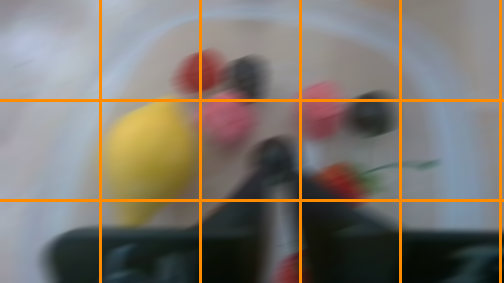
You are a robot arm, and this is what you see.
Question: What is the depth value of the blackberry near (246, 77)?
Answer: Somewhere near 5.8 inches.

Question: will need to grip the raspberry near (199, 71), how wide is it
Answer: 1.1 inches, roughly.

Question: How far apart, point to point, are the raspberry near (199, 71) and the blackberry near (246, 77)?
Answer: I'd say 1.1 inches.

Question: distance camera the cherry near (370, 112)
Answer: Estimated at 5.5 inches.

